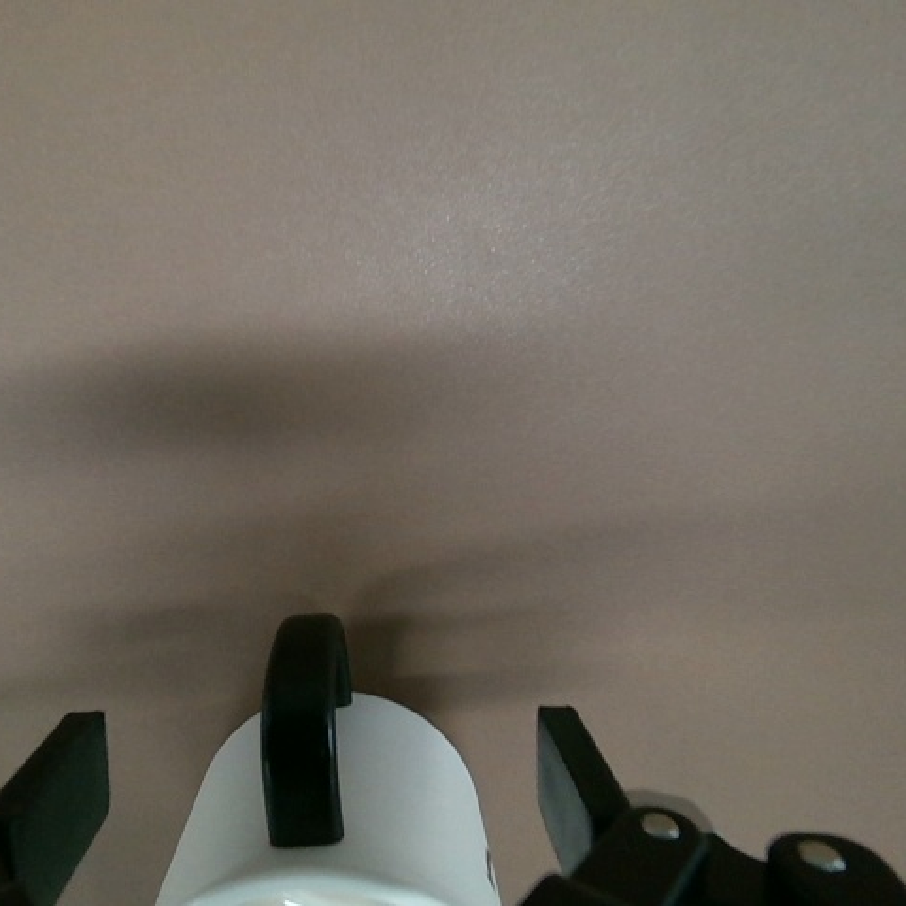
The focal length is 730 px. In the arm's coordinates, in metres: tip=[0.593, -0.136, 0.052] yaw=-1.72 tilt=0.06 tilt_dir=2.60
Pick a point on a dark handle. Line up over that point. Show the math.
Dark handle: pixel (310, 659)
Spot straight below the gripper: (322, 721)
Offset right in the picture ≈ -0.003 m
Offset up in the picture ≈ 0.012 m
Picture right, in the arm's axes = (cos(yaw), sin(yaw)) = (cos(-1.72), sin(-1.72)) = (-0.149, -0.989)
Picture up, in the arm's axes = (-sin(yaw), cos(yaw)) = (0.989, -0.149)
Move = offset right × picture right + offset up × picture up = -0.003 × (-0.149, -0.989) + 0.012 × (0.989, -0.149) = (0.012, 0.001) m
New position = tip + move = (0.593, -0.136) + (0.012, 0.001) = (0.605, -0.135) m
Length of the move = √(0.012² + 0.001²) = 0.012 m
Lined up to begin with (within 0.02 m)? 0.012 < 0.02, so yes
